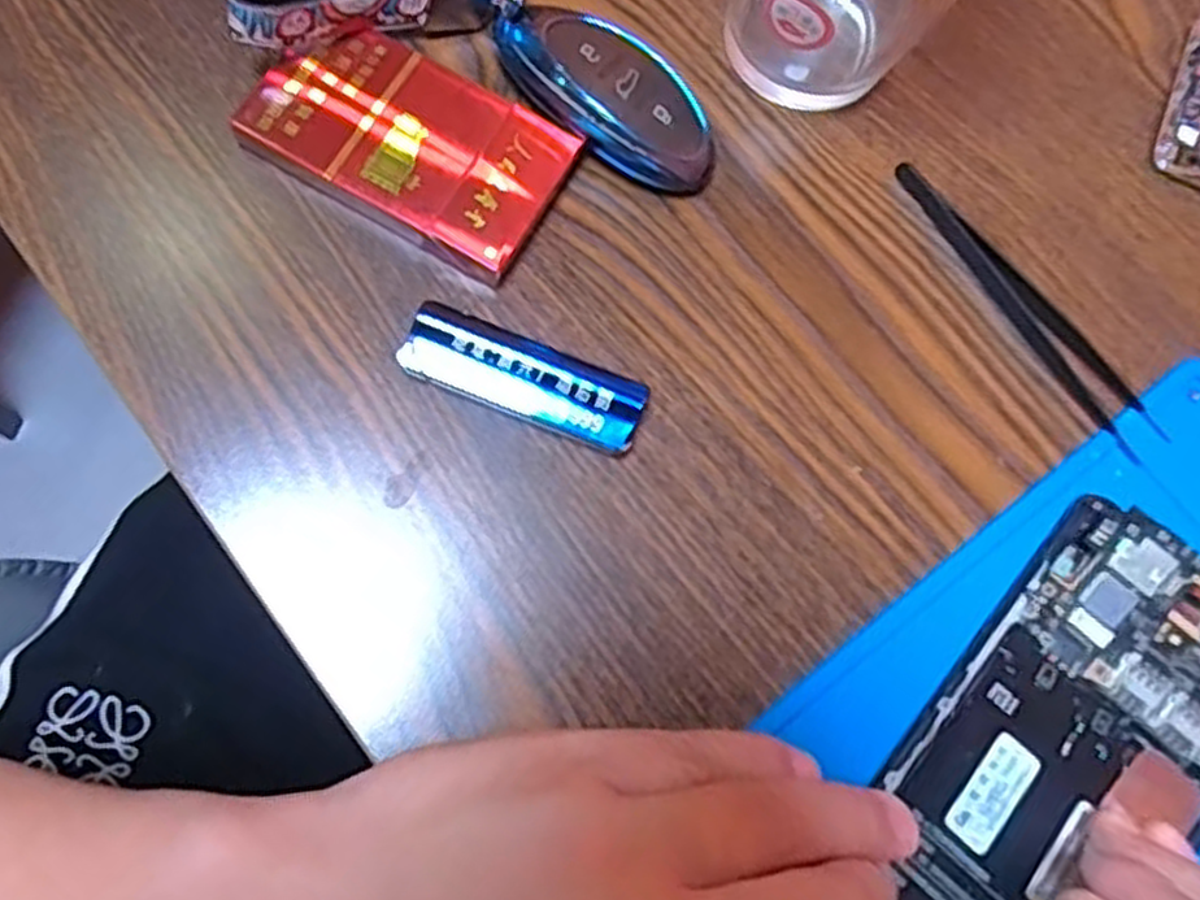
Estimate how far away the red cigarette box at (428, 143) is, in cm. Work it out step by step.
Edges: (268, 68), (540, 223)
Real size parallel to the image plane ≈ 10.2 cm
Size in pixels = √((540 − 268)² + (223 − 68)²) = 313 px
Focal length ≈ 940 px
Depth = focal length × real size ÷ size in pixels = 940 × 10.2 ÷ 313 = 30.6 cm
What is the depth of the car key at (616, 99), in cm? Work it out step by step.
Edges: (500, 15), (707, 182)
Real size parallel to the image plane ≈ 8.8 cm
Size in pixels = √((707 − 500)² + (182 − 15)²) = 266 px
Depth = focal length × real size ÷ size in pixels = 940 × 8.8 ÷ 266 = 31.1 cm
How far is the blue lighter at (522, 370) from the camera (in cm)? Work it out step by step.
Edges: (408, 331), (638, 424)
Real size parallel to the image plane ≈ 7.5 cm
Size in pixels = √((638 − 408)² + (424 − 331)²) = 248 px
Depth = focal length × real size ÷ size in pixels = 940 × 7.5 ÷ 248 = 28.4 cm
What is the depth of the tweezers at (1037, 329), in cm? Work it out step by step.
Edges: (900, 187), (1128, 446)
Real size parallel to the image plane ≈ 11.1 cm
Size in pixels = √((1128 − 900)² + (446 − 187)²) = 345 px
Depth = focal length × real size ÷ size in pixels = 940 × 11.1 ÷ 345 = 30.2 cm
